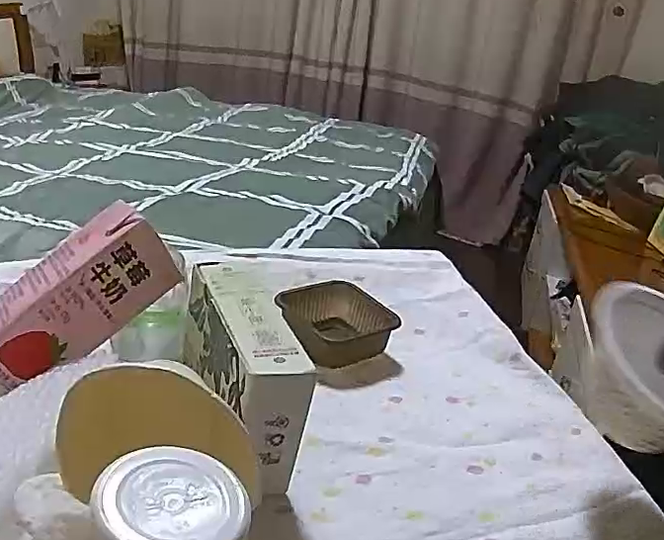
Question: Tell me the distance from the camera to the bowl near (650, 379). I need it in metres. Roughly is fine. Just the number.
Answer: 0.3

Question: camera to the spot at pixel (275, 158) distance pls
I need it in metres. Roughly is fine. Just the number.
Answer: 1.7

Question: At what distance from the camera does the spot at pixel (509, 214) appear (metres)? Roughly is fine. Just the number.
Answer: 3.1

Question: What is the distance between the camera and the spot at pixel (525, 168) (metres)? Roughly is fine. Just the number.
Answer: 3.0

